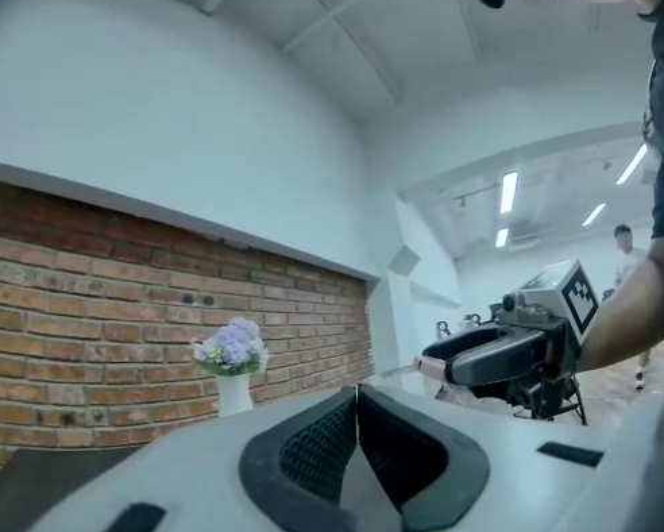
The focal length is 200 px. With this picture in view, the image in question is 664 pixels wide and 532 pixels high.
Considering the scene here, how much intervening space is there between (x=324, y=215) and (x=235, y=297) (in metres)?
0.602

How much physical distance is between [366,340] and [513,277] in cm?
498.6

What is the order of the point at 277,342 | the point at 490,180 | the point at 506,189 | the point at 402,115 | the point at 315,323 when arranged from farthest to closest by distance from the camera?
the point at 490,180, the point at 506,189, the point at 402,115, the point at 315,323, the point at 277,342

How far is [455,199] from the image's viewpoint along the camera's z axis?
2983 mm

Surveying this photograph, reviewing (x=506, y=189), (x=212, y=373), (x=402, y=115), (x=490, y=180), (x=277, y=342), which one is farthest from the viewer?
(x=490, y=180)

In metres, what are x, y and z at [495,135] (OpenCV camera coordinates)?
(1.168, -0.994, 1.105)

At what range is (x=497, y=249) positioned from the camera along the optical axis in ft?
14.034

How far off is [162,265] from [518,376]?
82.6 cm

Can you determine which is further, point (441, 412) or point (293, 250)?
point (293, 250)

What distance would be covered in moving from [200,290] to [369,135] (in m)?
1.991

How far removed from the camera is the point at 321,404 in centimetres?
8.4

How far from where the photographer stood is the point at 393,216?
141.2 cm

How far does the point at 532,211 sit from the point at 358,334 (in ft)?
14.952

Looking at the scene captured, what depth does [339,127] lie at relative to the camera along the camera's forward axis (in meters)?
1.550

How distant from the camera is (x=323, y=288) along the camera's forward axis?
110.8cm

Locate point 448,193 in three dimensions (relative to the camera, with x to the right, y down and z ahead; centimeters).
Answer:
(184.4, -119.7, 290.9)

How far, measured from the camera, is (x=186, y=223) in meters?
0.576

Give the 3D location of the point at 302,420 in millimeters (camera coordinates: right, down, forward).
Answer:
(-13, 62, 69)

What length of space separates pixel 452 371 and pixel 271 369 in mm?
762

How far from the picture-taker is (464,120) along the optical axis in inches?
49.73

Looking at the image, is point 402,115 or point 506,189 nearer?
point 402,115

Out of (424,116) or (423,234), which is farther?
(423,234)

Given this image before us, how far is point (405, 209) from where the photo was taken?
1.583m
